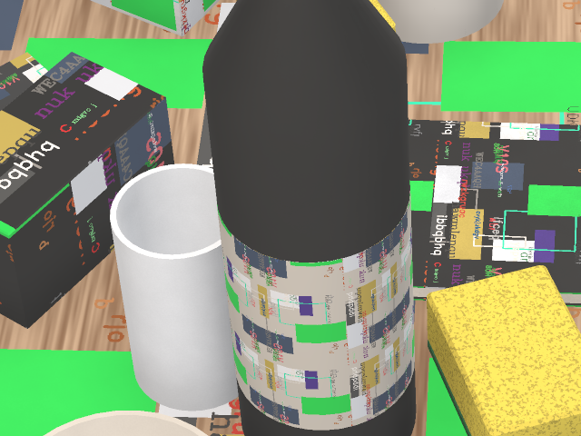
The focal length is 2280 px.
The mug at (x=175, y=287) is how far from the camera? (Unit: cm)
108.6 cm

Any idea how far the surface at (x=362, y=91) is from the box at (x=69, y=176)? (Unit: cm)
26.6 cm

Estimate how far from the lens the box at (x=69, y=176) is. (Unit: cm)
117.3 cm

Work out which of the surface at (x=397, y=61) and the surface at (x=42, y=164) is closer to the camera.
The surface at (x=397, y=61)

